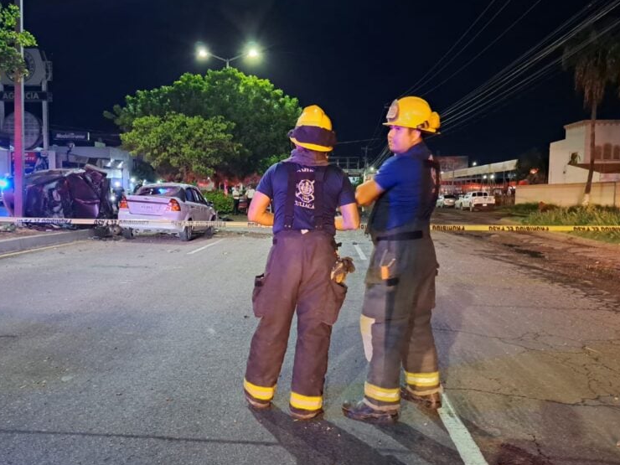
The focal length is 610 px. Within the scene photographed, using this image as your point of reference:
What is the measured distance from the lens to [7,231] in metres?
16.5

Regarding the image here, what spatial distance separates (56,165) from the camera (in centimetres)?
3833

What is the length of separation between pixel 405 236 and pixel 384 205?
25 centimetres

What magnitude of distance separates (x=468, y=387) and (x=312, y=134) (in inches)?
93.7

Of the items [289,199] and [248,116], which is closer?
[289,199]

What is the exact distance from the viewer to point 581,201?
3371cm

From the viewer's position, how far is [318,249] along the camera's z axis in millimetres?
3893

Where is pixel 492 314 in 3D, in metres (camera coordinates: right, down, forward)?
(2.26, 1.02, 7.76)

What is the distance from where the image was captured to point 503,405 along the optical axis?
448 centimetres

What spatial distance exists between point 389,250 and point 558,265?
1109 cm

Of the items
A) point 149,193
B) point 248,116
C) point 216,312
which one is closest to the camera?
point 216,312

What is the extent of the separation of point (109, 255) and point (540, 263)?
9.64 metres

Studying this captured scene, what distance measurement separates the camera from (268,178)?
3.98 m

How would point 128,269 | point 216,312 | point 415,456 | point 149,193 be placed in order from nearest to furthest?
1. point 415,456
2. point 216,312
3. point 128,269
4. point 149,193

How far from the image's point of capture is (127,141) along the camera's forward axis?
2877cm

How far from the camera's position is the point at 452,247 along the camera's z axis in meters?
17.3

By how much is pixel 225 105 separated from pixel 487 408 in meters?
29.9

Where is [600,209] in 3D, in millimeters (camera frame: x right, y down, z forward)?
(12152, -951, 26395)

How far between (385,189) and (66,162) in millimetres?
42579

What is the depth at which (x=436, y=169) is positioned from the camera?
4267 millimetres

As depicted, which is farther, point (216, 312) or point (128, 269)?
point (128, 269)

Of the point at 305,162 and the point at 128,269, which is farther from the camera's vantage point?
the point at 128,269

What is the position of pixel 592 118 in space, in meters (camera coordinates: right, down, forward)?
(14.94, -6.04, 33.30)
